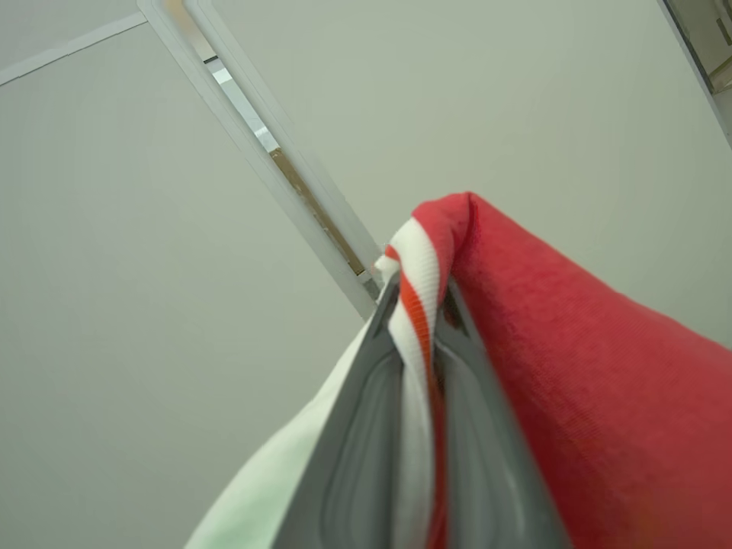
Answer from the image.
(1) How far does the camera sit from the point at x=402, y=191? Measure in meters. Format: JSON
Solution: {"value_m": 0.592}
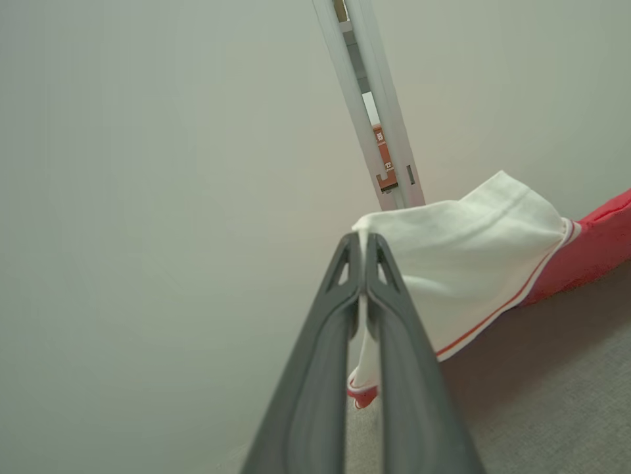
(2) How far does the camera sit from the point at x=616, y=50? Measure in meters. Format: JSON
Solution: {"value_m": 0.562}
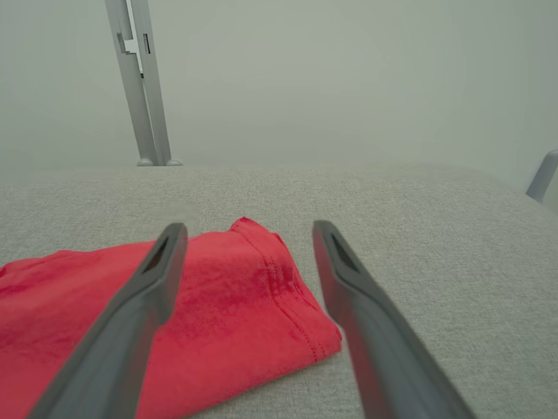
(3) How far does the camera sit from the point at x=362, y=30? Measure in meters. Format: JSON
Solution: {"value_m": 0.624}
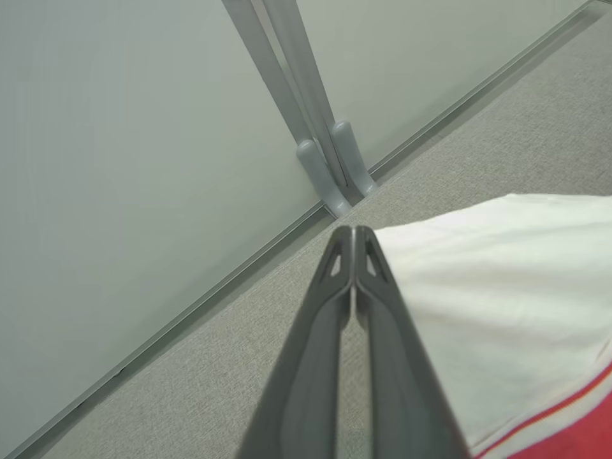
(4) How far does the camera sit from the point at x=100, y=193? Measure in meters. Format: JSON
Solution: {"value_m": 0.430}
